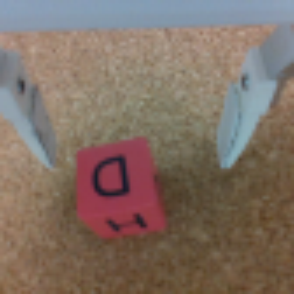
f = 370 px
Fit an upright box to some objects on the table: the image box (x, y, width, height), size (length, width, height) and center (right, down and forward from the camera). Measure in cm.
1. red letter cube: [77, 136, 87, 102]; [3.5, 3.4, 3.6]; [-1.1, 2.1, 17.6] cm

